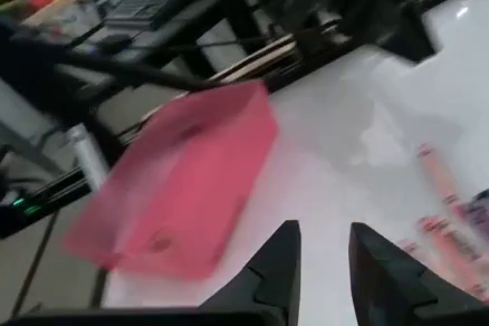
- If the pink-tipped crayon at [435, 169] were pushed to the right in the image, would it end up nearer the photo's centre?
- No.
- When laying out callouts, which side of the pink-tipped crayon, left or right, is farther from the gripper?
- Right.
